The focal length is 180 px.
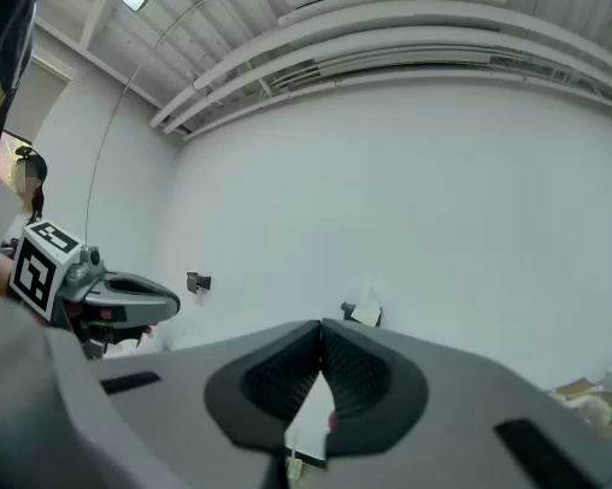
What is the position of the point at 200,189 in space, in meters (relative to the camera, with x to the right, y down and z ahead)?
(-0.942, -0.470, 1.461)

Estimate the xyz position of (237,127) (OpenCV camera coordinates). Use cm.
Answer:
(-63.8, -105.1, 141.8)

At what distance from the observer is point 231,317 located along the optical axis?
1.076 metres

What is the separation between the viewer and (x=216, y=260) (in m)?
1.210

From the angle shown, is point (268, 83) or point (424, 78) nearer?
point (424, 78)

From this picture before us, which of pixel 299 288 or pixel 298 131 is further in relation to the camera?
pixel 298 131

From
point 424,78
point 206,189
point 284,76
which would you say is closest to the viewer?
point 424,78

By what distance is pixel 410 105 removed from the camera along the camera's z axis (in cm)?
79.0

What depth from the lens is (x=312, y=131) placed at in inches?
41.15

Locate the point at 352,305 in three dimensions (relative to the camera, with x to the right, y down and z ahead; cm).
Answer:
(19.9, 26.8, 76.2)

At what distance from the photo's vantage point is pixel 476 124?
0.613 meters

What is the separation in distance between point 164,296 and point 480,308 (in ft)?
3.191

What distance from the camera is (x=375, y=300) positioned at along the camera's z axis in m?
0.751

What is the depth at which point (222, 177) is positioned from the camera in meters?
1.348

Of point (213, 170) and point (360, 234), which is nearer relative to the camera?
point (360, 234)

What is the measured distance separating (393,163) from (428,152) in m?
0.194

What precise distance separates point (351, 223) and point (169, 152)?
2.297 m

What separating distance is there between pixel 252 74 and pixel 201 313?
1.741 meters

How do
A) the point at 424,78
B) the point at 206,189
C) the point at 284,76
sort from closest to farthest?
the point at 424,78 → the point at 284,76 → the point at 206,189

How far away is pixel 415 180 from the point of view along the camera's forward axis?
2.436 ft

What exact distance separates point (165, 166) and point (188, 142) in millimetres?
400

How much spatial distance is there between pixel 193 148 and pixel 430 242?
234.3 cm

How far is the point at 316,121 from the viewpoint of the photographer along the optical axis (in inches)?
41.29
